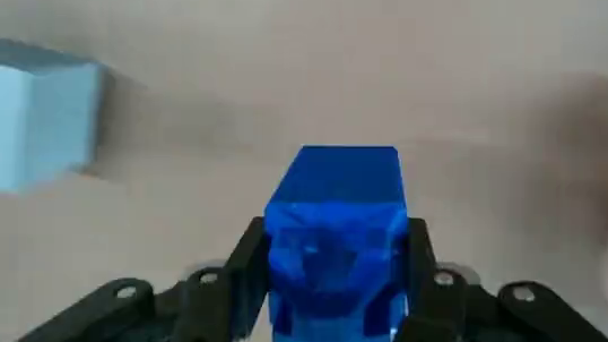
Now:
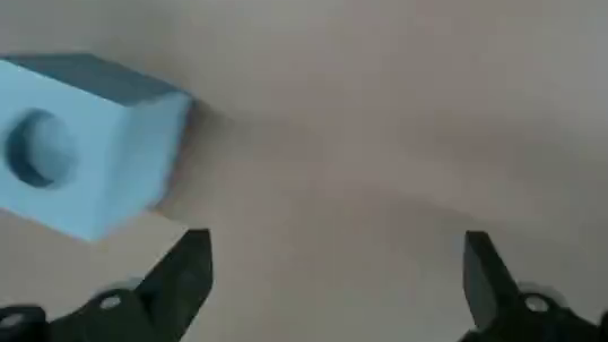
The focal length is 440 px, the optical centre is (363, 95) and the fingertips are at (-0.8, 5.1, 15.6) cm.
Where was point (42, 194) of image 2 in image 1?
out of view
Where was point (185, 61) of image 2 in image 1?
[92, 37]
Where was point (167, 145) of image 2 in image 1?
[84, 112]
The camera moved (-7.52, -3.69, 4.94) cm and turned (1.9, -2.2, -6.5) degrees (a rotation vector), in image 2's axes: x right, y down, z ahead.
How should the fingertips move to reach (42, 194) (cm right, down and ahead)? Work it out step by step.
Same point in image 1: out of view, so can't triangulate
Depth ≈ 26.7 cm
Right of the camera ≈ -19.7 cm
Down from the camera ≈ 6.0 cm
Offset = (right, down, depth) - fingertips = (-19.7, 6.0, 26.7) - (-0.8, 5.1, 15.6) = (-18.9, 0.9, 11.1) cm
Between the fingers? no
